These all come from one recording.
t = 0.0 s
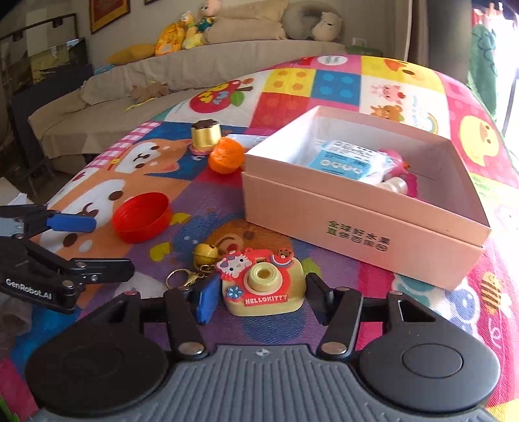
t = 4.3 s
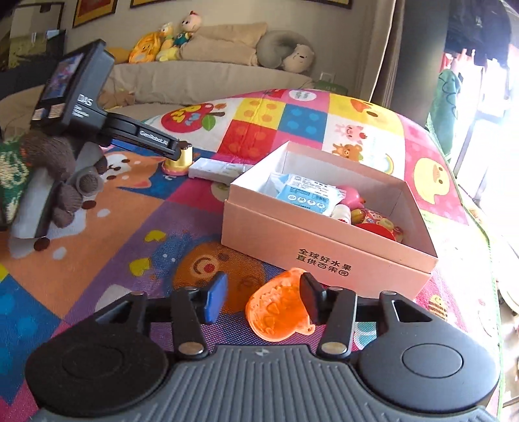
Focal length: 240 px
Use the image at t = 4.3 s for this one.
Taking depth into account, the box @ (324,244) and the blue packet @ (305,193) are 8.1 cm apart.
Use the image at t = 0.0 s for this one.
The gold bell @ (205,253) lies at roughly 18.6 cm from the camera.
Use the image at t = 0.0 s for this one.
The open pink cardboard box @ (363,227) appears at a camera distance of 16.1 cm.
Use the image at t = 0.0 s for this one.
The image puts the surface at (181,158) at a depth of 33.7 cm.
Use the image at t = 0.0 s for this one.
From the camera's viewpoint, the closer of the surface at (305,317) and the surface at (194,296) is the surface at (194,296).
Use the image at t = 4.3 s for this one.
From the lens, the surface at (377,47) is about 62.4 cm away.
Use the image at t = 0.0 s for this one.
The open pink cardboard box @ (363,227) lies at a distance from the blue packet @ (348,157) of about 8.7 cm.
